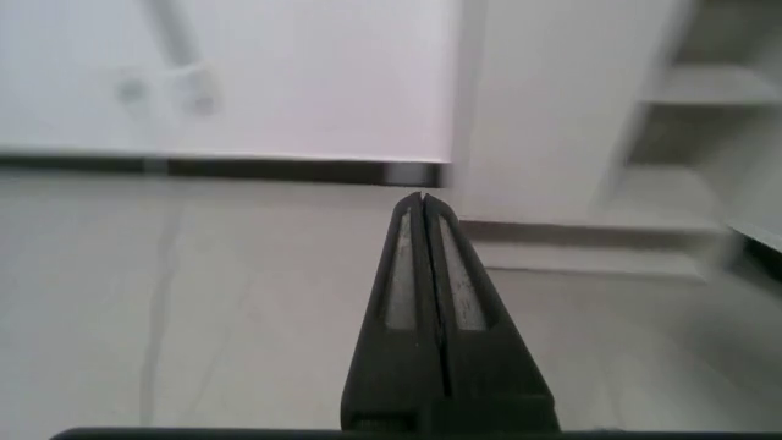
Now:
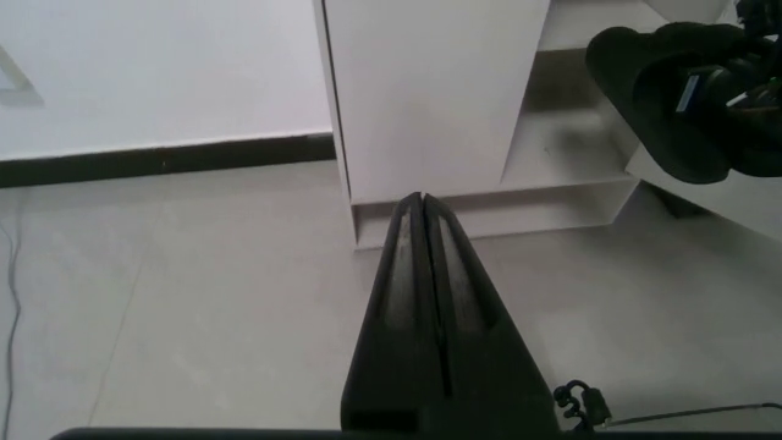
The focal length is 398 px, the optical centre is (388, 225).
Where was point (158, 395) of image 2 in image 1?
[272, 359]
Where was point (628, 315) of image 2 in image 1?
[716, 368]
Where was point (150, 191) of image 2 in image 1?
[279, 194]
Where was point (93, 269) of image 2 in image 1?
[228, 250]
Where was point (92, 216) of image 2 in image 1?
[231, 208]
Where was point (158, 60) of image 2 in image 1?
[312, 88]
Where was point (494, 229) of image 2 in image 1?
[581, 266]
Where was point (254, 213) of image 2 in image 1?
[363, 223]
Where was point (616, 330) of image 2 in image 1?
[702, 379]
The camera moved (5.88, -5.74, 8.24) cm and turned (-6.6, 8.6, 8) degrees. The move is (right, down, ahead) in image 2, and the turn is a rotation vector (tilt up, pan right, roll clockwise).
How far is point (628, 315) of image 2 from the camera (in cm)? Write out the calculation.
In image 1: (716, 368)
Lens distortion: too large to triangulate
Depth by eye ≈ 59.1 cm
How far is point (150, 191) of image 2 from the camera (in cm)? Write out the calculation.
In image 1: (279, 194)
Lens distortion: small
With the camera's turn undone = (279, 194) rotated by (6.6, -8.6, -8) degrees = (203, 165)
Parallax in x = 203 - 150 = 53 px
Pixels from centre = 203 - 388 = -185 px
Depth = (focal length · move right - pixels from centre · move ahead) / parallax = (398 · 5.88 - (-185) · 8.24) / 53 = (2340.24 - (-1524.4)) / 53 = 3864.64 / 53 = 72.9 cm
